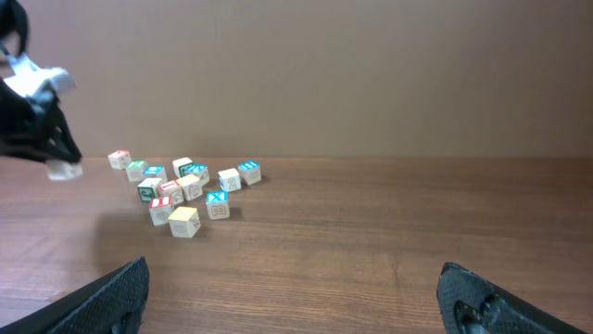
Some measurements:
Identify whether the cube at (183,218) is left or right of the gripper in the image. left
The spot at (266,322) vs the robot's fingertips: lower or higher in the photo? lower
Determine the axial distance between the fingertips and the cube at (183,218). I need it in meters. ~0.263 meters
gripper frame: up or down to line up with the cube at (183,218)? down
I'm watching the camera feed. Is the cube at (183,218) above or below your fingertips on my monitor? above
